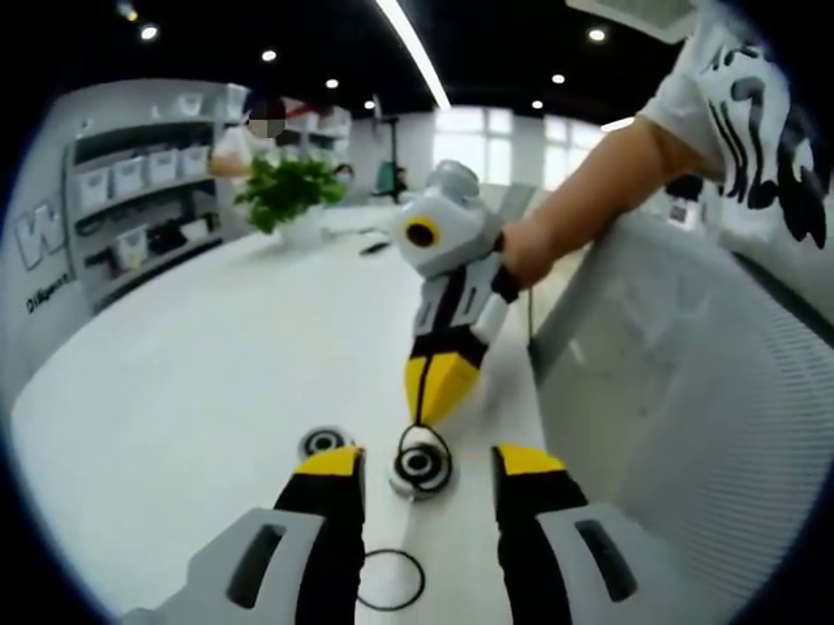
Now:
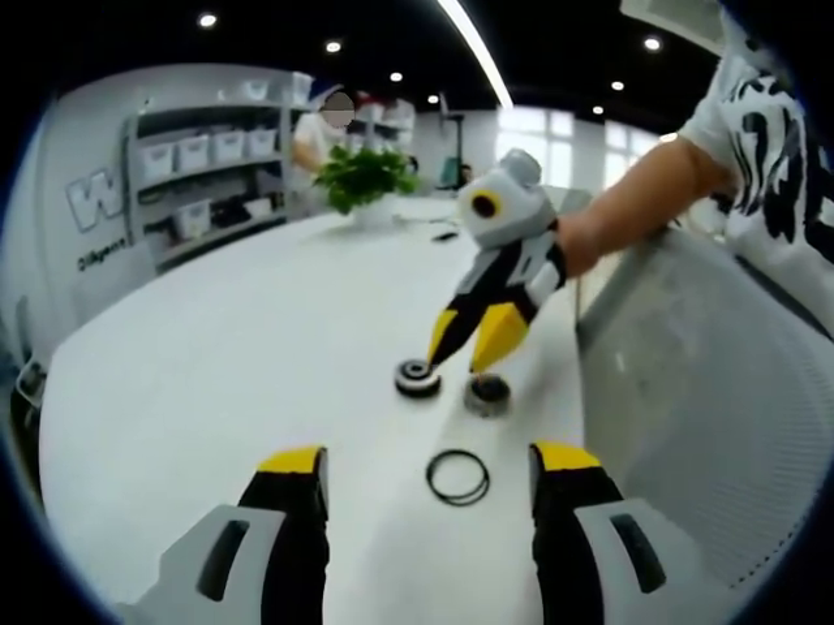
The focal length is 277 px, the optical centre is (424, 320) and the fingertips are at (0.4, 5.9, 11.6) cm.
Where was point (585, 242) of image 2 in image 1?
[536, 255]
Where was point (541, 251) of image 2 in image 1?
[486, 280]
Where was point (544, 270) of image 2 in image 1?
[490, 303]
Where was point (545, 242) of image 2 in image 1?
[490, 267]
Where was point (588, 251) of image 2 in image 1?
[539, 264]
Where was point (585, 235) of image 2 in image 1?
[535, 246]
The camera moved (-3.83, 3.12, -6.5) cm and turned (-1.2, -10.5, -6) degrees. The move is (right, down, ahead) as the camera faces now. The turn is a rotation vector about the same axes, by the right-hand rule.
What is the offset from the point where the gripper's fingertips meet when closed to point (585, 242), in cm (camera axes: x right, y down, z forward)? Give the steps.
Same point in image 1: (536, 255)
Lens distortion: too large to triangulate
Estimated depth ≈ 23.4 cm
Right of the camera ≈ 16.0 cm
Down from the camera ≈ -7.7 cm
From the fingertips = (right, down, depth) - fingertips = (16.0, -7.7, 23.4) - (0.4, 5.9, 11.6) = (15.6, -13.6, 11.8) cm
If I closed now, would that point be between the fingertips? no
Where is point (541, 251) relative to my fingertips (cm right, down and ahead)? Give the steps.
Same point in image 1: (486, 280)
Lens distortion: too large to triangulate
Estimated depth ≈ 19.8 cm
Right of the camera ≈ 9.1 cm
Down from the camera ≈ -5.3 cm
From the fingertips = (right, down, depth) - fingertips = (9.1, -5.3, 19.8) - (0.4, 5.9, 11.6) = (8.7, -11.2, 8.2) cm
If I closed now, would that point be between the fingertips? no
